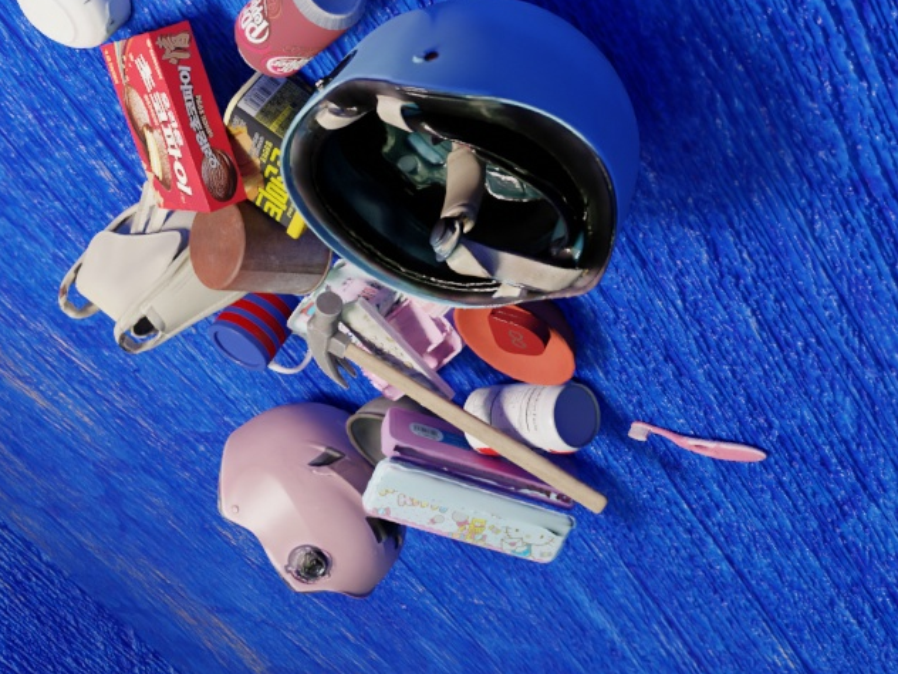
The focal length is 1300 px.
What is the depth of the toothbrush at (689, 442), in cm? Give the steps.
Opposite edges: (628, 429), (764, 459)
True size across the line of sight ~ 12.8 cm
Size in pixels = sqrt((764 - 628)**2 + (459 - 429)**2) = 139 px
Depth = focal length * true size / size in pixels = 1300 * 12.8 / 139 = 119.7 cm
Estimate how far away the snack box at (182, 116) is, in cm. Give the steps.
Opposite edges: (143, 32), (206, 212)
True size across the line of sight ~ 16.5 cm
Size in pixels = sqrt((206 - 143)**2 + (212 - 32)**2) = 191 px
Depth = focal length * true size / size in pixels = 1300 * 16.5 / 191 = 112.3 cm
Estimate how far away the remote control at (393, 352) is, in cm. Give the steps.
Opposite edges: (345, 303), (447, 398)
True size across the line of sight ~ 13.5 cm
Size in pixels = sqrt((447 - 345)**2 + (398 - 303)**2) = 139 px
Depth = focal length * true size / size in pixels = 1300 * 13.5 / 139 = 126.3 cm
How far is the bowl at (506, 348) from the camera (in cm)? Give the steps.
Opposite edges: (459, 334), (572, 334)
True size across the line of sight ~ 10.2 cm
Size in pixels = 572 - 459 = 113 px
Depth = focal length * true size / size in pixels = 1300 * 10.2 / 113 = 117.3 cm
